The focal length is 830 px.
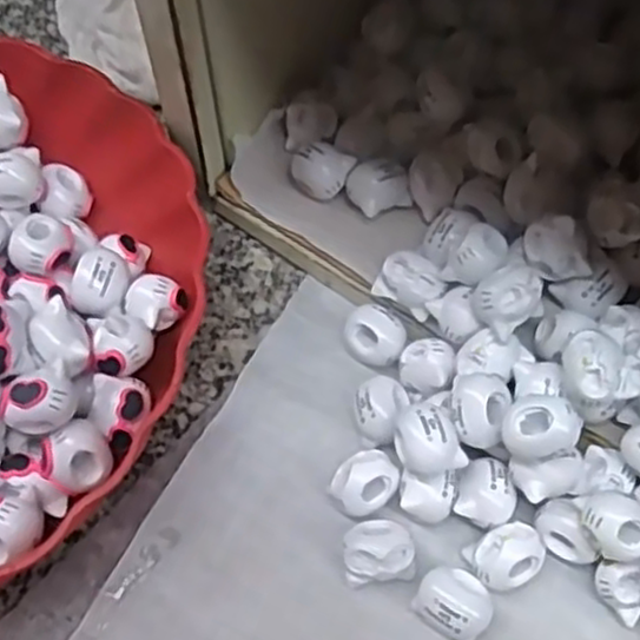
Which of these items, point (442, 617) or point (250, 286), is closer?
point (442, 617)

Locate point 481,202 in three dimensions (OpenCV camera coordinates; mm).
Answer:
(65, -47, 337)

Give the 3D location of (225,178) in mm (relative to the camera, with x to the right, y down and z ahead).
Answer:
(-40, -59, 355)

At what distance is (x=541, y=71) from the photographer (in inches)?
13.75

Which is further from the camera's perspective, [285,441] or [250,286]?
[250,286]

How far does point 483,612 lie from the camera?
27.5 centimetres

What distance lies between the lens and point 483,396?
0.931ft

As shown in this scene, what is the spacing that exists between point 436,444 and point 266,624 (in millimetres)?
86

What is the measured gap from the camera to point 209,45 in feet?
0.990

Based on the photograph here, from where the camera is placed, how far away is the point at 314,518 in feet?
0.998

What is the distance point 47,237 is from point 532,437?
0.196 metres

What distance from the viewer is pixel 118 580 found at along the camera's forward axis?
11.50 inches

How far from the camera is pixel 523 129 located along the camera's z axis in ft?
1.110

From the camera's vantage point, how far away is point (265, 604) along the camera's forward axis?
288mm

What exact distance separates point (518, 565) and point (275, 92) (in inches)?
8.33

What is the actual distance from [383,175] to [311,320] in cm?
6.5

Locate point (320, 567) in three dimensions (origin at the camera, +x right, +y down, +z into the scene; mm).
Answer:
(0, 88, 295)

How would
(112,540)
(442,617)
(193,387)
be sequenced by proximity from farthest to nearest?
(193,387) → (112,540) → (442,617)

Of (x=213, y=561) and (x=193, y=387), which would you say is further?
(x=193, y=387)

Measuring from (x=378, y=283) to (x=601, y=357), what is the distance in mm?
92

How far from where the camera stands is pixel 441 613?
272 millimetres

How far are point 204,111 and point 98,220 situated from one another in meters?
0.081

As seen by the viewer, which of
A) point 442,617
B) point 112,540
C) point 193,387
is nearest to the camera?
point 442,617
